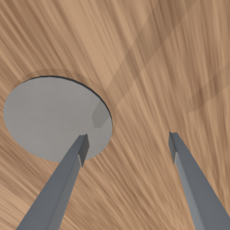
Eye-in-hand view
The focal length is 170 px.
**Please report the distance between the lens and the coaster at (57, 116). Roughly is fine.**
approximately 6 in

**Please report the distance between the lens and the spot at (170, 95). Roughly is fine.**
approximately 6 in

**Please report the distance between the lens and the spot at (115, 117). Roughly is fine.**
approximately 6 in

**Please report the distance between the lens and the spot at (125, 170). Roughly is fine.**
approximately 8 in

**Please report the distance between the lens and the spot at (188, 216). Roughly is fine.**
approximately 10 in

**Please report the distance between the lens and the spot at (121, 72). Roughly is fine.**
approximately 5 in

